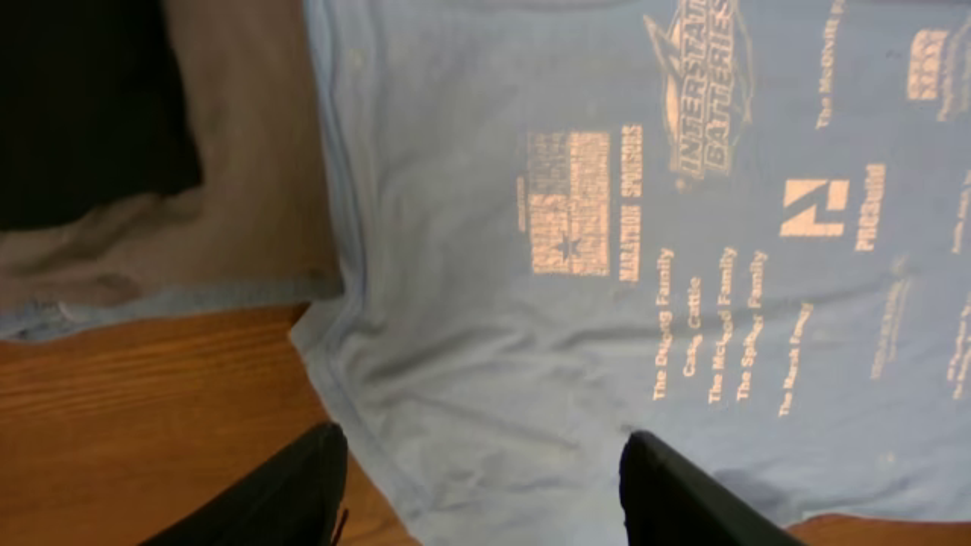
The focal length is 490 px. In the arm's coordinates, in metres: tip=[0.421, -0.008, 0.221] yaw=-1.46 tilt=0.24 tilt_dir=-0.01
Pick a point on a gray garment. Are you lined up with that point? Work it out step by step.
Gray garment: pixel (653, 179)
Where the gripper would land: (476, 249)
Gap right in the image ≈ 0.112 m
Gap up in the image ≈ 0.046 m
Image right, in the arm's axes = (cos(yaw), sin(yaw)) = (cos(-1.46), sin(-1.46)) = (0.111, -0.994)
Image up, in the arm's axes = (-sin(yaw), cos(yaw)) = (0.994, 0.111)
Move = gap right * image right + gap up * image up = 0.112 * (0.111, -0.994) + 0.046 * (0.994, 0.111) = (0.058, -0.106) m
Goal = tip + move = (0.421, -0.008) + (0.058, -0.106) = (0.479, -0.114) m
Distance to move = sqrt(0.058^2 + (-0.106)^2) = 0.121 m
Lined up (within 0.02 m)? 0.121 >= 0.02, so no
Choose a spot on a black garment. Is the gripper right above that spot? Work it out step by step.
Black garment: pixel (96, 141)
Where the gripper would land: (476, 249)
Gap right in the image ≈ -0.158 m
Gap up in the image ≈ 0.062 m
Image right, in the arm's axes = (cos(yaw), sin(yaw)) = (cos(-1.46), sin(-1.46)) = (0.111, -0.994)
Image up, in the arm's axes = (-sin(yaw), cos(yaw)) = (0.994, 0.111)
Move = gap right * image right + gap up * image up = -0.158 * (0.111, -0.994) + 0.062 * (0.994, 0.111) = (0.044, 0.164) m
Goal = tip + move = (0.421, -0.008) + (0.044, 0.164) = (0.465, 0.156) m
Distance to move = sqrt(0.044^2 + 0.164^2) = 0.170 m
Lined up (within 0.02 m)? 0.170 >= 0.02, so no
